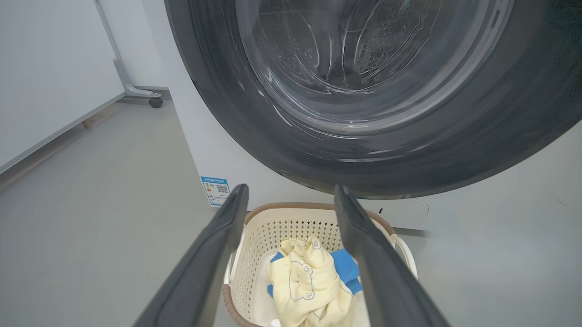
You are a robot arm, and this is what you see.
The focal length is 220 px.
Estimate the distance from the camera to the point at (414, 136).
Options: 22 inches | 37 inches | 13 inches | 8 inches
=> 13 inches
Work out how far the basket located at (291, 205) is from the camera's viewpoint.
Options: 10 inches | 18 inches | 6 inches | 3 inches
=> 18 inches
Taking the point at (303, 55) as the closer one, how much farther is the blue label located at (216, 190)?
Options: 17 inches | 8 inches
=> 8 inches
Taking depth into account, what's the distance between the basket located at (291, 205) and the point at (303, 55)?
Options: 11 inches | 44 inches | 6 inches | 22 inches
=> 11 inches
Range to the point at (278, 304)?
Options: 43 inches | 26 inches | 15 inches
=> 15 inches
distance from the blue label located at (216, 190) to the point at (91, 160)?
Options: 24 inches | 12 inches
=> 24 inches
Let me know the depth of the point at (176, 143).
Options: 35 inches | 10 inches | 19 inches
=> 35 inches
